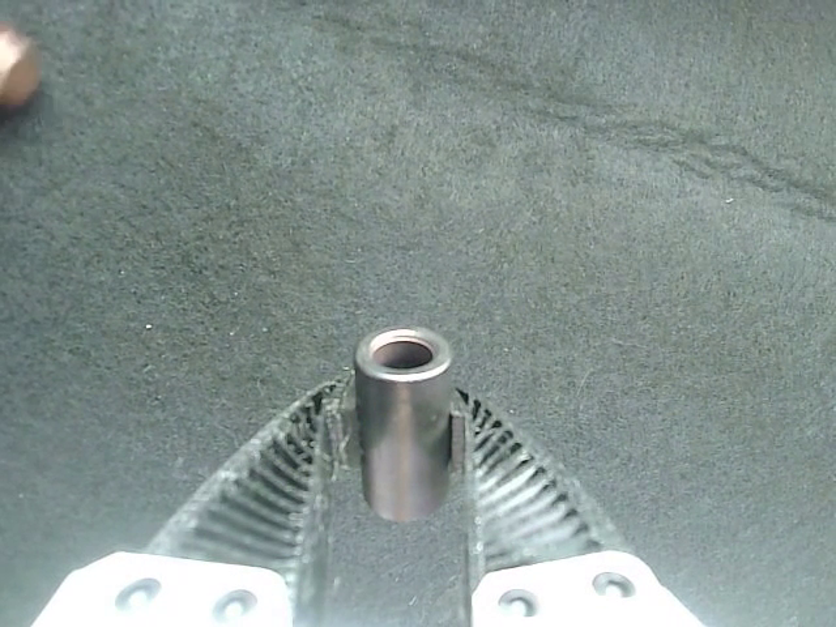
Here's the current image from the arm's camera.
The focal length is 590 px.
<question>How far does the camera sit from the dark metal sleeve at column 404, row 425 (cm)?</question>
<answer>I'd estimate 11.2 centimetres.</answer>
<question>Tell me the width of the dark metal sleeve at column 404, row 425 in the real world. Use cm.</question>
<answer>2.1 centimetres wide.</answer>
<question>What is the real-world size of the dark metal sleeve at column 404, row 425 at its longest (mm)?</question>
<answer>around 40 millimetres</answer>
